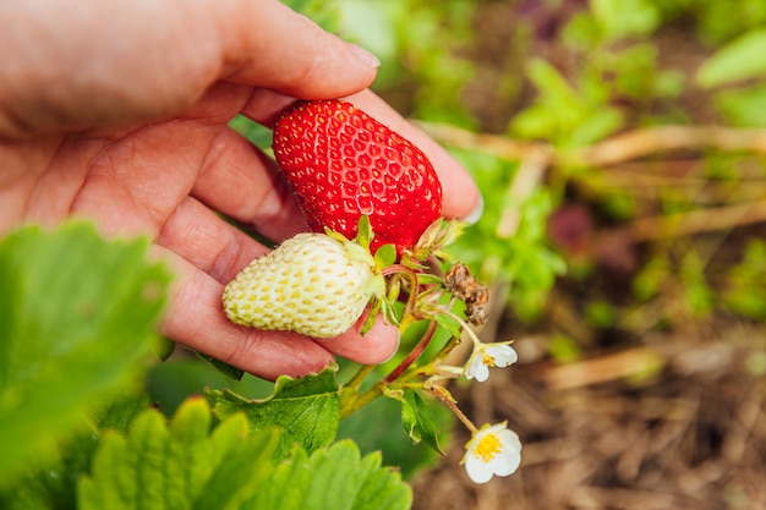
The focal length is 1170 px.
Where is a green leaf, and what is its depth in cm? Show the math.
Location: (290, 410)
Opposite edges: (214, 407), (339, 411)
Span in pixels = sqrt((339 - 214)^2 + (411 - 407)^2) = 125 px
Actual span ≈ 2.7 cm
Depth = focal length * actual span / span in pixels = 1170 * 2.7 / 125 = 25.3 cm
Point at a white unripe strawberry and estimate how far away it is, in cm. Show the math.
Location: (305, 286)
Opposite edges: (223, 301), (379, 273)
Span in pixels = sqrt((379 - 223)^2 + (301 - 273)^2) = 158 px
Actual span ≈ 3.5 cm
Depth = focal length * actual span / span in pixels = 1170 * 3.5 / 158 = 25.9 cm
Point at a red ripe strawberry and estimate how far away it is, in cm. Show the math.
Location: (356, 173)
Opposite edges: (278, 120), (431, 223)
Span in pixels = sqrt((431 - 278)^2 + (223 - 120)^2) = 184 px
Actual span ≈ 4.3 cm
Depth = focal length * actual span / span in pixels = 1170 * 4.3 / 184 = 27.3 cm
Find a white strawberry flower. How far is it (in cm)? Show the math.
Location: (492, 453)
Opposite edges: (468, 475), (514, 432)
Span in pixels = sqrt((514 - 468)^2 + (475 - 432)^2) = 63 px
Actual span ≈ 1.4 cm
Depth = focal length * actual span / span in pixels = 1170 * 1.4 / 63 = 26.0 cm
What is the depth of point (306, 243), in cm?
25.6
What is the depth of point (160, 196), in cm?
28.9
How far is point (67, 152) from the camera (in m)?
0.27
